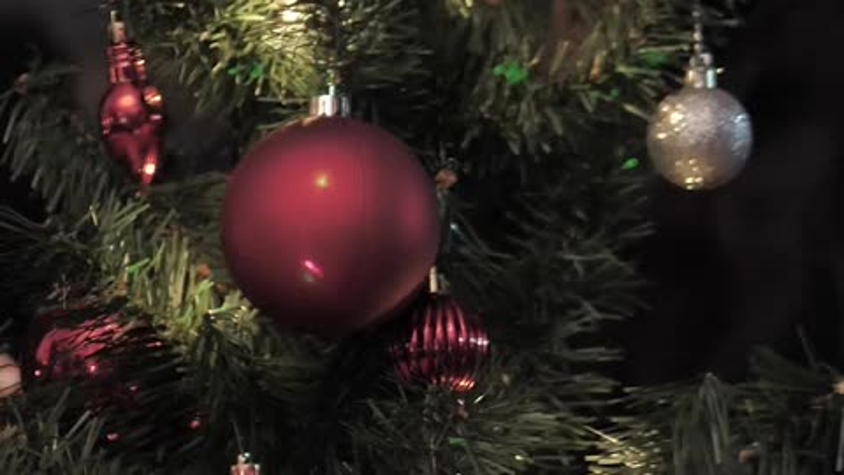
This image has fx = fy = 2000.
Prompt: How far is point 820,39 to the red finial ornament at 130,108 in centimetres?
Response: 30.6cm

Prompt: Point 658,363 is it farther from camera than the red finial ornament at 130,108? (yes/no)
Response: Yes

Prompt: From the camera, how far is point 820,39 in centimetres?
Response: 86.9cm

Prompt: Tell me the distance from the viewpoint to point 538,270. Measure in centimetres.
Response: 76.4cm

